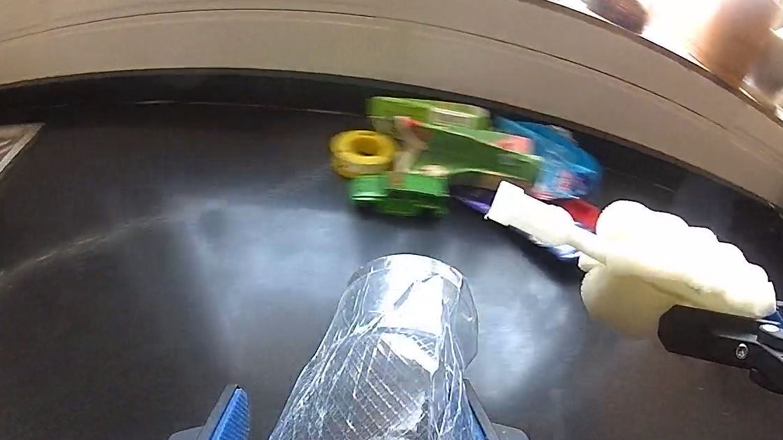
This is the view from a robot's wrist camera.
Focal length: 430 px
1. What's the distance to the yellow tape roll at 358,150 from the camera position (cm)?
Around 39.2cm.
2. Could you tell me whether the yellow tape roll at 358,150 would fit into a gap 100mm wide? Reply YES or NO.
YES.
